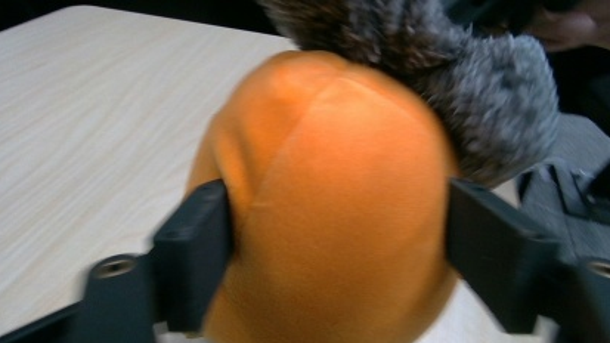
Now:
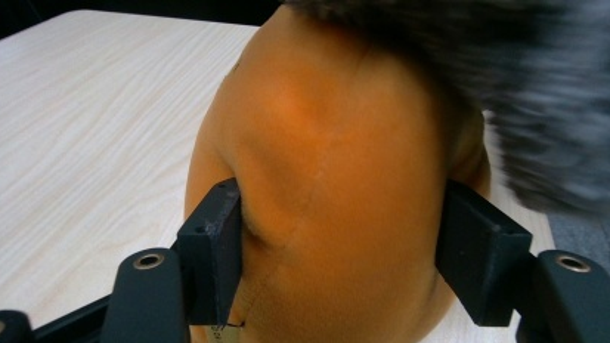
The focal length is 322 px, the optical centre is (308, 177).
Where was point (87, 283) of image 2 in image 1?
hidden
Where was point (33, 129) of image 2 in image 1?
[45, 121]
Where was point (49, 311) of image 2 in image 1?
[77, 291]
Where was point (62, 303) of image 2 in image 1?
hidden
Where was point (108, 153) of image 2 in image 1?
[122, 147]
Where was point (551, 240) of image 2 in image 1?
hidden
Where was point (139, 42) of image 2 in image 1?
[146, 41]
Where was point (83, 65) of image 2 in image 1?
[91, 61]
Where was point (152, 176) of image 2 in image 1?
[167, 171]
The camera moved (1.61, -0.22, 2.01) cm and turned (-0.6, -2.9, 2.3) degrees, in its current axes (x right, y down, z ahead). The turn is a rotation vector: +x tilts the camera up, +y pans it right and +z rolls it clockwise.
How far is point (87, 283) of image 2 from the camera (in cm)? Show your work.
Match in image 1: hidden, so can't triangulate
Depth by eye ≈ 17.2 cm
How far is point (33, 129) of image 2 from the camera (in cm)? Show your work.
Match in image 1: (45, 121)
Lens distortion: small
Corrected for the turn = (45, 121) rotated by (0.6, 2.9, -2.3) degrees = (69, 130)
Shift in x = 69 − 33 = 36 px
Pixels from centre = 69 − 308 = -239 px
Depth = (focal length × move right − pixels from centre × move ahead) / shift = (322 × 1.61 − (-239) × 2.01) / 36 = (518.42 − (-480.39)) / 36 = 998.81 / 36 = 27.7 cm
